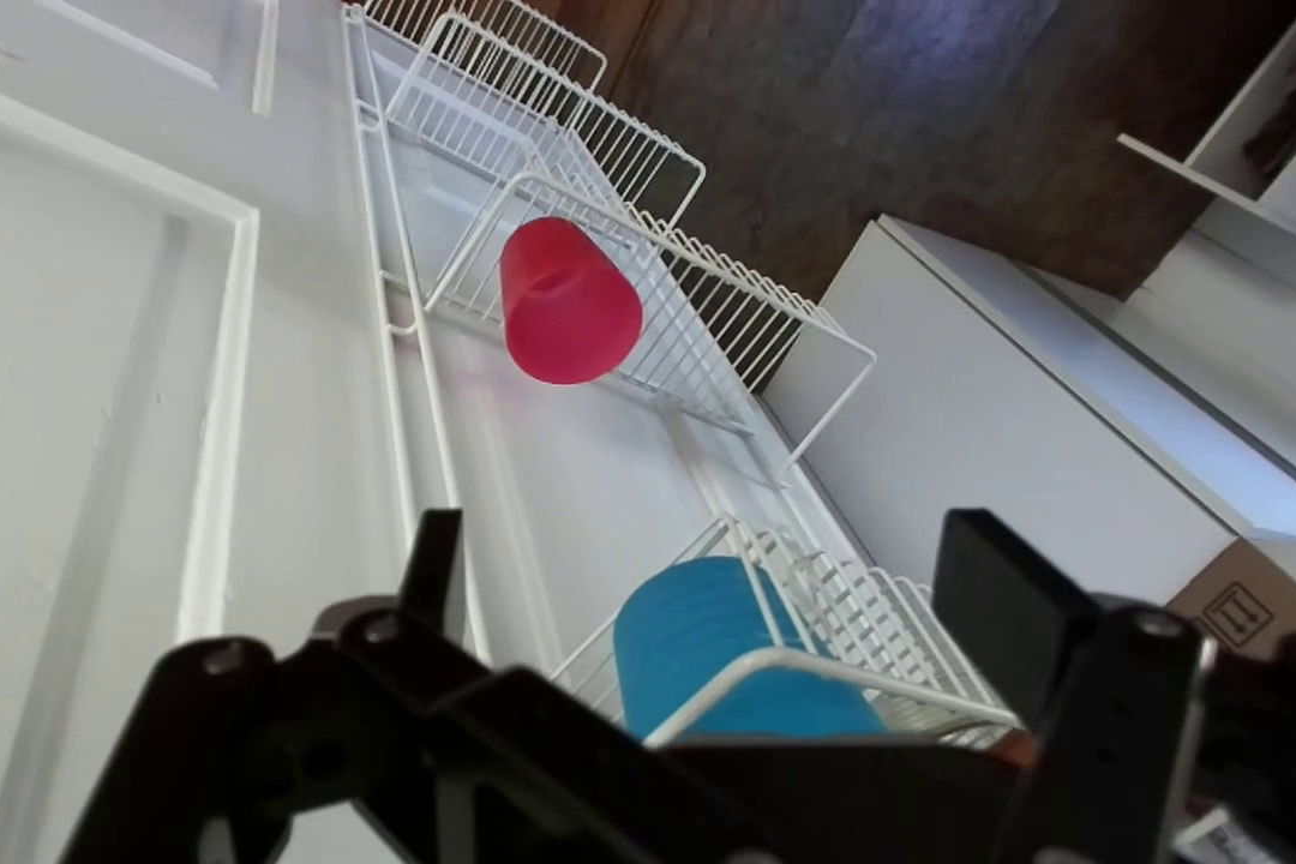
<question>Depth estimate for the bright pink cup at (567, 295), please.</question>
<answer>about 48.6 centimeters</answer>
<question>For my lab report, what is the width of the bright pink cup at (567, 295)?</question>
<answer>about 7.4 centimeters</answer>
